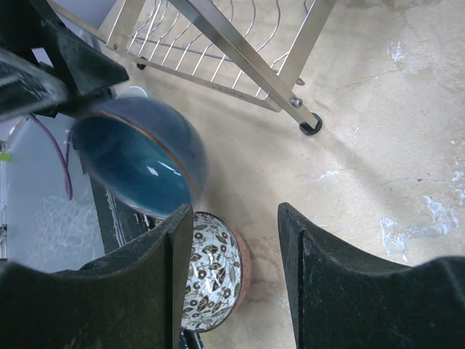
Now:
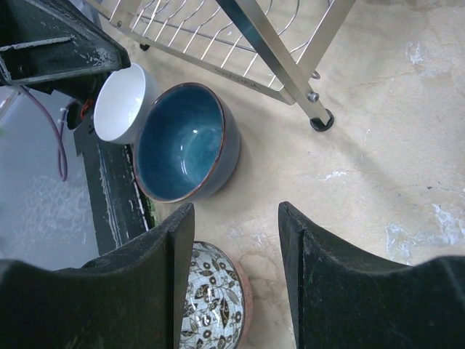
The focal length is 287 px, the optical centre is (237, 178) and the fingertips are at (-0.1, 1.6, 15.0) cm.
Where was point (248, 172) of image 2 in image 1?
[245, 178]
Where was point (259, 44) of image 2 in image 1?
[238, 60]
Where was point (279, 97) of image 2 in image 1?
[266, 105]
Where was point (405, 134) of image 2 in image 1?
[392, 129]
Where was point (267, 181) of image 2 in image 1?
[264, 185]
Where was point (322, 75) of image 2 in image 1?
[307, 80]
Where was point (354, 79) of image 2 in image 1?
[340, 81]
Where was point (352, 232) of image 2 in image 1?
[348, 229]
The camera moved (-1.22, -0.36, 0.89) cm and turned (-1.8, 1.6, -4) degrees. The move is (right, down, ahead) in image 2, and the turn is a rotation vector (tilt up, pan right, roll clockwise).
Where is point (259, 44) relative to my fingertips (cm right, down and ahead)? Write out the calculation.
In image 1: (238, 60)
Lens distortion: small
Corrected for the turn = (238, 60) rotated by (1.8, -1.6, 4) degrees = (239, 49)
Parallax in x = 239 - 259 = -20 px
Pixels from centre = 239 - 237 = 2 px
Depth = (focal length * move right - pixels from centre * move ahead) / parallax = (287 * (-1.22) - 2 * 0.89) / (-20) = (-350.14 - 1.78) / (-20) = -351.92 / (-20) = 17.6 cm
Right of the camera = (x - centre x) * depth / focal length = (259 - 237) * 17.6 / 287 = 1.3 cm
Down from the camera = (y - centre y) * depth / focal length = (44 - 178) * 17.6 / 287 = -8.2 cm
From the fingertips = (right, down, depth) - fingertips = (1.3, -8.2, 17.6) - (-0.1, 1.6, 15.0) = (1.4, -9.8, 2.6) cm
Between the fingers? no
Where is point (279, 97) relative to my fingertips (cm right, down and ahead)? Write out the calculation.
In image 1: (266, 105)
Lens distortion: small
Corrected for the turn = (266, 105) rotated by (1.8, -1.6, 4) degrees = (264, 97)
Parallax in x = 264 - 279 = -15 px
Pixels from centre = 264 - 237 = 27 px
Depth = (focal length * move right - pixels from centre * move ahead) / parallax = (287 * (-1.22) - 27 * 0.89) / (-15) = (-350.14 - 24.03) / (-15) = -374.17 / (-15) = 24.9 cm
Right of the camera = (x - centre x) * depth / focal length = (279 - 237) * 24.9 / 287 = 3.6 cm
Down from the camera = (y - centre y) * depth / focal length = (97 - 178) * 24.9 / 287 = -7.0 cm
From the fingertips = (right, down, depth) - fingertips = (3.6, -7.0, 24.9) - (-0.1, 1.6, 15.0) = (3.7, -8.6, 9.9) cm
Between the fingers? no
